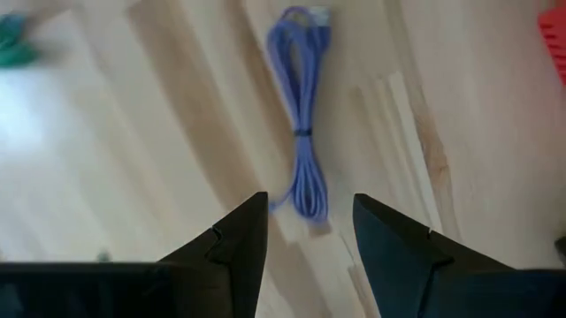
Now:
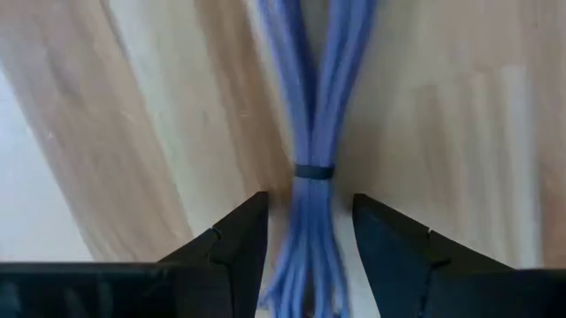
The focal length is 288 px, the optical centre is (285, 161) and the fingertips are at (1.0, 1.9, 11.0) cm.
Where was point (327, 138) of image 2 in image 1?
[306, 111]
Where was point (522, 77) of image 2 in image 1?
[401, 79]
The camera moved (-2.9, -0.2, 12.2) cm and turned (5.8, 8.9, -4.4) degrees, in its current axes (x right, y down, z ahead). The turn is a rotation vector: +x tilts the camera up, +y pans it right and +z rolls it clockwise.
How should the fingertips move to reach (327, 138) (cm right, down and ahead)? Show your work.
In image 1: (306, 111)
Lens distortion: small
Corrected for the turn = (306, 111) rotated by (-5.8, -8.9, 4.4) degrees = (264, 141)
Disparity in x = 264 - 327 = -63 px
Pixels from centre = 264 - 285 = -21 px
Depth = (focal length × move right - pixels from centre × move ahead) / disparity = (288 × (-2.9) - (-21) × 12.2) / (-63) = (-835.2 - (-256.2)) / (-63) = -579 / (-63) = 9.2 cm
Right of the camera = (x - centre x) × depth / focal length = (327 - 285) × 9.2 / 288 = 1.3 cm
Down from the camera = (y - centre y) × depth / focal length = (138 - 161) × 9.2 / 288 = -0.7 cm
From the fingertips = (right, down, depth) - fingertips = (1.3, -0.7, 9.2) - (1.0, 1.9, 11.0) = (0.3, -2.6, -1.8) cm
Between the fingers? no
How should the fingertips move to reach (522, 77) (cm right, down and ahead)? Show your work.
In image 1: (401, 79)
Lens distortion: small
Corrected for the turn = (401, 79) rotated by (-5.8, -8.9, 4.4) degrees = (354, 120)
Disparity in x = 354 - 522 = -168 px
Pixels from centre = 354 - 285 = 69 px
Depth = (focal length × move right - pixels from centre × move ahead) / disparity = (288 × (-2.9) - 69 × 12.2) / (-168) = (-835.2 - 841.8) / (-168) = -1677 / (-168) = 10.0 cm
Right of the camera ≈ 8.4 cm
Down from the camera ≈ -3.0 cm
From the fingertips = (right, down, depth) - fingertips = (8.4, -3.0, 10.0) - (1.0, 1.9, 11.0) = (7.4, -4.9, -1.0) cm
Between the fingers? no
